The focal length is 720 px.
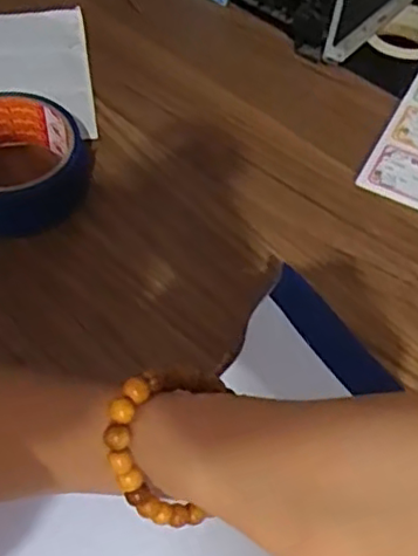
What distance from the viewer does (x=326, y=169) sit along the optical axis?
18.68 inches

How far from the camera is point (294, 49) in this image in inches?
21.47

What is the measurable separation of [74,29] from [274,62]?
0.499 feet

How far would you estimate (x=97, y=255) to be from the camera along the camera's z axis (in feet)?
1.373

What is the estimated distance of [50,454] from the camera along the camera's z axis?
21.7 cm

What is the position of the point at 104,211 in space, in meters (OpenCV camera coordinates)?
(-0.064, -0.041, 0.441)

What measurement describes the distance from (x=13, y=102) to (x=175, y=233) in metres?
0.130

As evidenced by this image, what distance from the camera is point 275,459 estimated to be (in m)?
0.140

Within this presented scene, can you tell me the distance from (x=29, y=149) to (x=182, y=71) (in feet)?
0.458

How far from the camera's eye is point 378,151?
1.630 ft

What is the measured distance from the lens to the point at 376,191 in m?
0.477

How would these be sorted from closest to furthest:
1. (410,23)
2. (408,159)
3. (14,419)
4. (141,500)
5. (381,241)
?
1. (141,500)
2. (14,419)
3. (381,241)
4. (408,159)
5. (410,23)

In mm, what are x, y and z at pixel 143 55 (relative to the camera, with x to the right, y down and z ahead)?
(-50, -168, 555)

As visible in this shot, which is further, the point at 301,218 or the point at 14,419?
the point at 301,218

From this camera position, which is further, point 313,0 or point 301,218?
point 313,0

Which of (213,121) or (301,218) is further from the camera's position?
(213,121)

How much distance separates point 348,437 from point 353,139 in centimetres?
39.8

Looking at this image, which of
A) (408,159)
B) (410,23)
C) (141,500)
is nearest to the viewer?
(141,500)

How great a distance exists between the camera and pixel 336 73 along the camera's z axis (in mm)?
541

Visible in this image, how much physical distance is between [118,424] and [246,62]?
44.2 cm

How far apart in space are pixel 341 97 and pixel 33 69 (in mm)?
220

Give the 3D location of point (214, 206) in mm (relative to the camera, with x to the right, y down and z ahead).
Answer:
(3, -44, 447)

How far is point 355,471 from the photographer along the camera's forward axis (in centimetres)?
12.9
